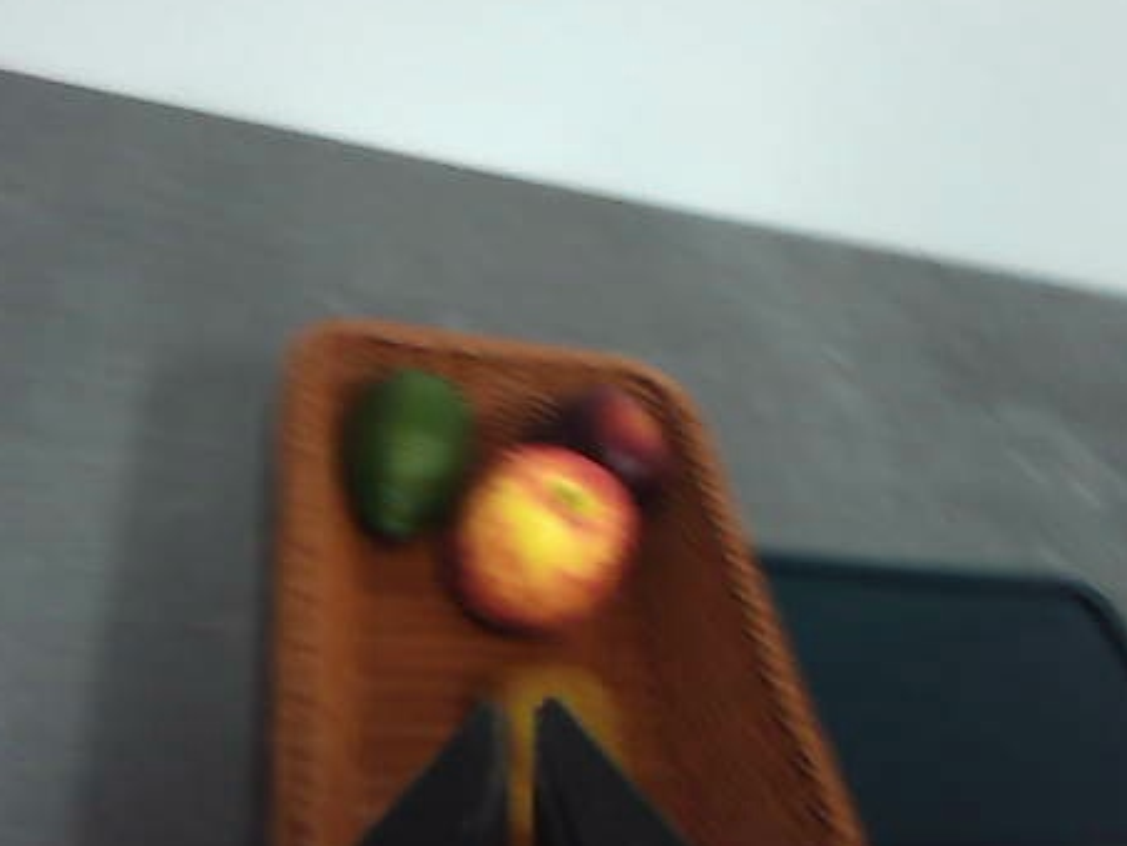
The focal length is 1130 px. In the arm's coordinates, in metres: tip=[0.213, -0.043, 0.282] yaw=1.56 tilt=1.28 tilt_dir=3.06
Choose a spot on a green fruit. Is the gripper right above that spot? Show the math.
Green fruit: at (404, 451)
Spot straight below the gripper: below the picture
Gap right in the picture ~ -0.003 m
Gap up in the picture ~ 0.290 m
Picture right, in the arm's axes = (cos(yaw), sin(yaw)) = (cos(1.56), sin(1.56)) = (0.011, 1.000)
Picture up, in the arm's axes = (-sin(yaw), cos(yaw)) = (-1.000, 0.011)
Move = gap right * picture right + gap up * picture up = -0.003 * (0.011, 1.000) + 0.290 * (-1.000, 0.011) = (-0.290, 0.000) m
Target = tip + move = (0.213, -0.043) + (-0.290, 0.000) = (-0.077, -0.043) m
Length of the move = sqrt((-0.290)**2 + 0.000**2) = 0.290 m
Lined up (within 0.02 m)? 0.290 >= 0.02, so no
